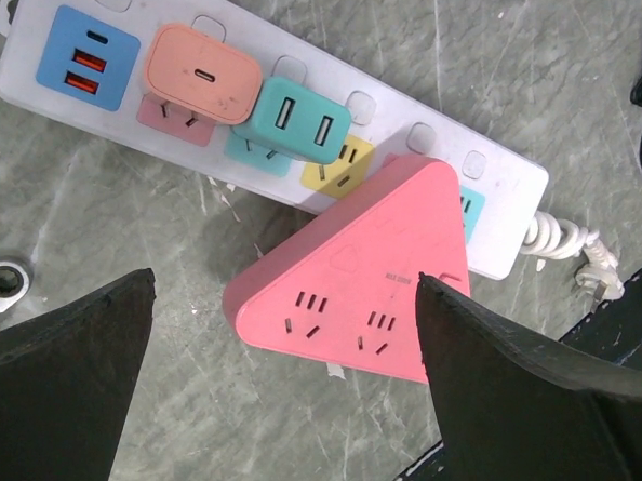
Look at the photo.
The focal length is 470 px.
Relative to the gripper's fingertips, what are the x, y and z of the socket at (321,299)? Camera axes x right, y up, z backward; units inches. (0.6, -0.7, -3.1)
